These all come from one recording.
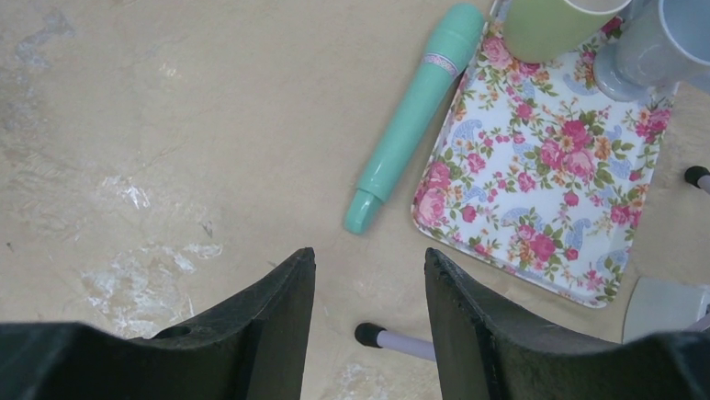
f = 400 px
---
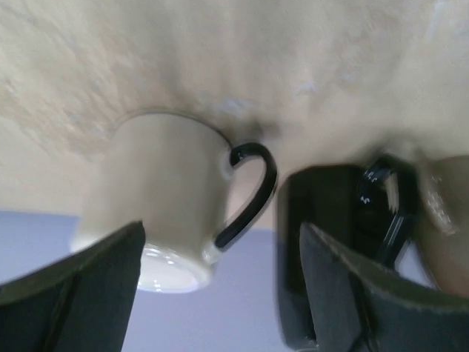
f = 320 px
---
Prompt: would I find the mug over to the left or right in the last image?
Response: left

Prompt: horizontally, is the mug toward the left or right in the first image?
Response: right

